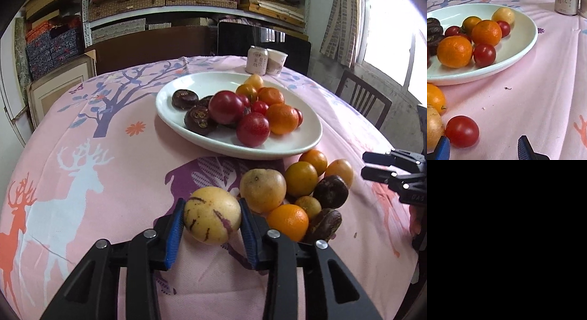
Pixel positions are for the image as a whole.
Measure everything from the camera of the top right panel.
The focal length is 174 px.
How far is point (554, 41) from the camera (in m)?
0.274
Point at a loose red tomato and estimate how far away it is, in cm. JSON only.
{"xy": [462, 131], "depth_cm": 14.5}
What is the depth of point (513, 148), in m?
0.148
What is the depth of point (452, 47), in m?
0.202
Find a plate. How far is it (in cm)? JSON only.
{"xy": [511, 49], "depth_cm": 25.0}
